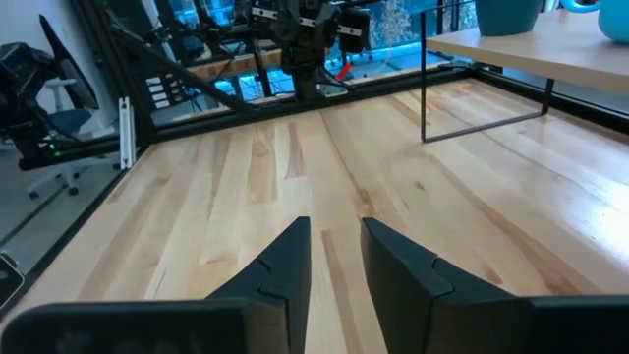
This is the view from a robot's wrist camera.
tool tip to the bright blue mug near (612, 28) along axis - 164 mm.
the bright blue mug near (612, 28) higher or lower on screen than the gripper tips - Higher.
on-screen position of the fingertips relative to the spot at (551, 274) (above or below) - Above.
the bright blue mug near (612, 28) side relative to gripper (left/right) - Right.
